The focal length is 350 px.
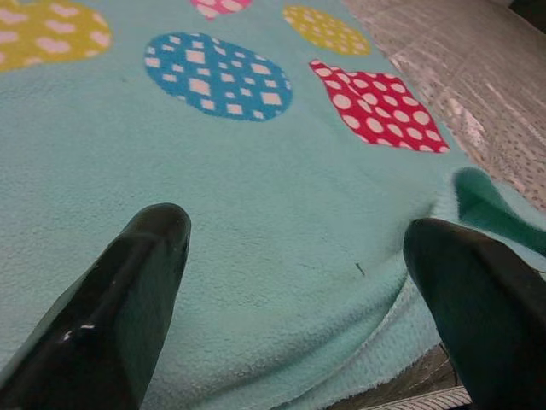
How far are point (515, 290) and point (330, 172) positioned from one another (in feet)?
0.677

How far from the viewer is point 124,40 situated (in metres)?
0.285

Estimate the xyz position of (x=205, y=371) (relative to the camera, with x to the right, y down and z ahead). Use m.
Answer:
(-0.028, 0.066, 0.137)

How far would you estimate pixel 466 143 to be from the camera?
42.3cm

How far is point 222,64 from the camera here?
0.319 m

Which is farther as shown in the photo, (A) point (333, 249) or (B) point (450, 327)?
(A) point (333, 249)

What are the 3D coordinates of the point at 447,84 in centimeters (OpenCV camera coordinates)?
(26.8, -18.8, 53.8)

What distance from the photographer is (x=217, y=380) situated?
13.8cm

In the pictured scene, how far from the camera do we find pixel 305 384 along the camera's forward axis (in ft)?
0.496

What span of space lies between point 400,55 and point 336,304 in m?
0.503

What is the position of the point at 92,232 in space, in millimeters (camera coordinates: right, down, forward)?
(-87, 13, 162)

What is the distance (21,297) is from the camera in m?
0.133

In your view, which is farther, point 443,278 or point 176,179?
point 176,179

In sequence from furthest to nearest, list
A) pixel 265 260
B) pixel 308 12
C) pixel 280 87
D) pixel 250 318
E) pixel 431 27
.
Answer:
pixel 431 27 → pixel 308 12 → pixel 280 87 → pixel 265 260 → pixel 250 318

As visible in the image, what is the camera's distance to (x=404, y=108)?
0.401 meters

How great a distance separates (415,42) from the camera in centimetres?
63.4

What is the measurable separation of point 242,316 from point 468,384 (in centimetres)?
10.2

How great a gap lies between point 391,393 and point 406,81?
0.388 m

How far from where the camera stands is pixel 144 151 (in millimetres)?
210

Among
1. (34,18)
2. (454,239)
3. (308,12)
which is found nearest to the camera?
(454,239)

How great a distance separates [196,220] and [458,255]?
0.461ft

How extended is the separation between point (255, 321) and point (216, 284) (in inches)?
1.05
